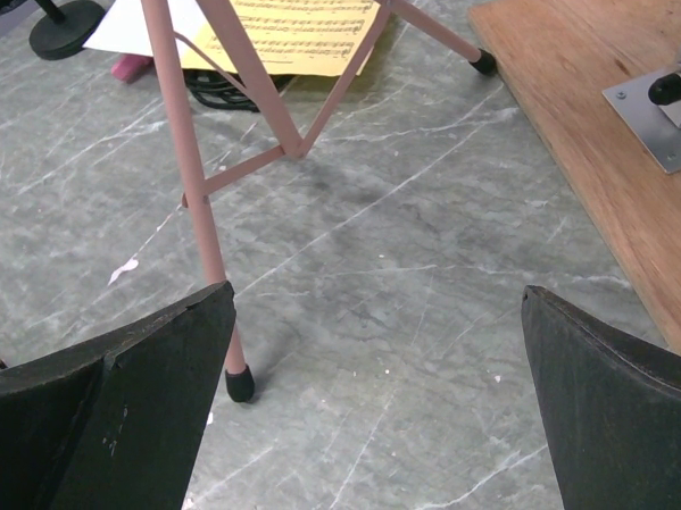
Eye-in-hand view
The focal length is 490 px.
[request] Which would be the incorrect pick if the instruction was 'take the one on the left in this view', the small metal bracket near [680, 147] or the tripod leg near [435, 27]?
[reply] the small metal bracket
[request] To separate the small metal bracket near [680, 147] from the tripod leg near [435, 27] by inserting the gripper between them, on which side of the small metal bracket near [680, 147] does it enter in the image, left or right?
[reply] left
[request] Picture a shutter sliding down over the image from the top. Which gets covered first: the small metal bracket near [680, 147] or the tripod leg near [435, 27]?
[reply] the tripod leg
